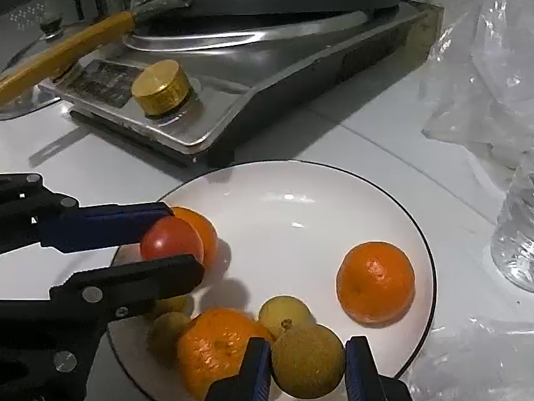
> What's the orange at pixel (374, 280)'s width?
3.8 cm
> How far away from the viewer does the orange at pixel (374, 280) sit?
17.4 cm
> How far apart, point to point, are the brownish-yellow round fruit at pixel (306, 355) and the orange at pixel (374, 280)?
7.2 cm
